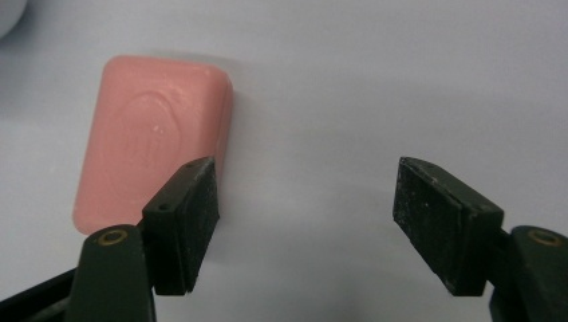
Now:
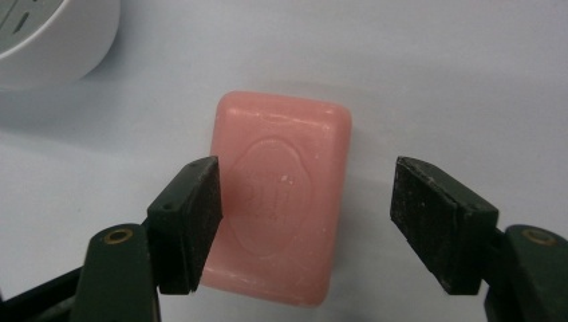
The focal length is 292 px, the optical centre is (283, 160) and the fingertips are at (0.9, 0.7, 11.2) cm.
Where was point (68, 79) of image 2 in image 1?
out of view
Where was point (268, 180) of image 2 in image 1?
[142, 131]
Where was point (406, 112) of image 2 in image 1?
[290, 81]
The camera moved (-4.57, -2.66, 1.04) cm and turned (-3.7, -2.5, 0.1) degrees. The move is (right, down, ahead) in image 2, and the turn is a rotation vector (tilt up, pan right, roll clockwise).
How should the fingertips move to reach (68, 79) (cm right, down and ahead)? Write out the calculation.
Same point in image 1: out of view, so can't triangulate
Estimated depth ~ 12.6 cm
Right of the camera = (x - centre x) * depth / focal length = (68 - 283) * 12.6 / 292 = -9.3 cm
Down from the camera = (y - centre y) * depth / focal length = (79 - 160) * 12.6 / 292 = -3.5 cm
From the fingertips = (right, down, depth) - fingertips = (-9.3, -3.5, 12.6) - (0.9, 0.7, 11.2) = (-10.2, -4.2, 1.4) cm
If I closed now, would that point be between the fingertips? no
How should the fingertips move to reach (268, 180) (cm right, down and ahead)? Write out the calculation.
Same point in image 1: (142, 131)
Lens distortion: small
Corrected for the turn = (142, 131) rotated by (3.7, 2.5, -0.1) degrees = (156, 113)
Parallax in x = 156 - 268 = -112 px
Pixels from centre = 156 - 283 = -127 px
Depth = (focal length * move right - pixels from centre * move ahead) / parallax = (292 * (-4.57) - (-127) * 1.04) / (-112) = (-1334.44 - (-132.08)) / (-112) = -1202.36 / (-112) = 10.7 cm
Right of the camera = (x - centre x) * depth / focal length = (268 - 283) * 10.7 / 292 = -0.5 cm
Down from the camera = (y - centre y) * depth / focal length = (180 - 160) * 10.7 / 292 = 0.7 cm
From the fingertips = (right, down, depth) - fingertips = (-0.5, 0.7, 10.7) - (0.9, 0.7, 11.2) = (-1.4, 0.0, -0.5) cm
If I closed now, would that point be between the fingertips? yes
